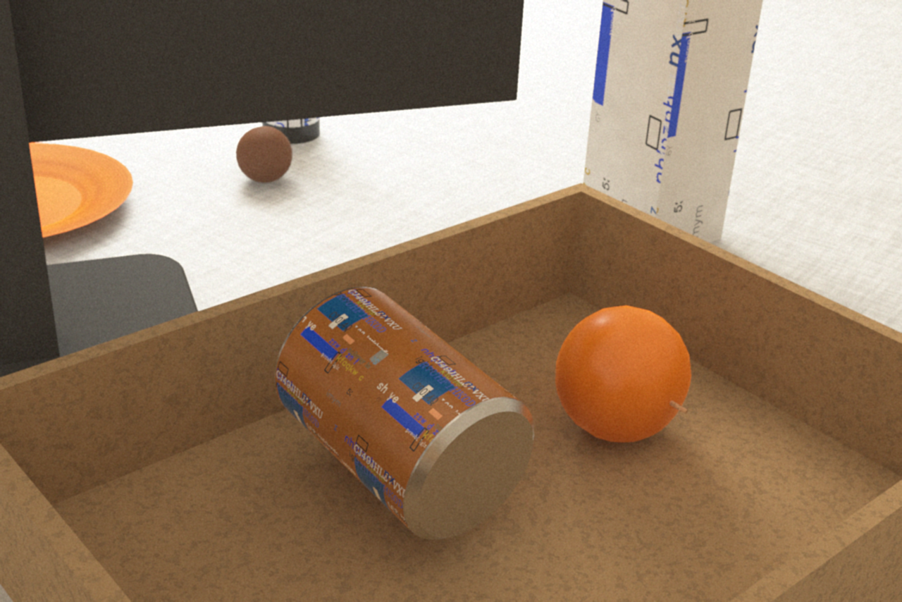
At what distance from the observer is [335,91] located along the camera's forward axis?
66.6 centimetres

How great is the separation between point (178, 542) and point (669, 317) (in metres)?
0.319

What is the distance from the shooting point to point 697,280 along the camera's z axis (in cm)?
67.4

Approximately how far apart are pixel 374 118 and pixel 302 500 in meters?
0.524

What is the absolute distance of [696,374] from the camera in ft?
2.241

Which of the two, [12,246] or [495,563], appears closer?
[495,563]

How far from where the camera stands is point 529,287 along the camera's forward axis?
0.732 meters

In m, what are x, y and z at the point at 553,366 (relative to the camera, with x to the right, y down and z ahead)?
(0.060, 0.038, 0.684)

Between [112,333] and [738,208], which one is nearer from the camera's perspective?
[112,333]

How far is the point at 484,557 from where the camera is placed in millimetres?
540

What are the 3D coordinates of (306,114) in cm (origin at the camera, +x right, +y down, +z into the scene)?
(-8.2, -10.6, 66.7)

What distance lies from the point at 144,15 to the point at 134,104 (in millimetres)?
49

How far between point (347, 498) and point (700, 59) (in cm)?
37.4

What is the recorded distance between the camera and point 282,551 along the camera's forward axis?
538mm

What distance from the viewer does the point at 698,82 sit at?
0.761 m

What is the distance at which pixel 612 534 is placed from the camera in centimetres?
55.8

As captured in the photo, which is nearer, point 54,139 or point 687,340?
point 54,139
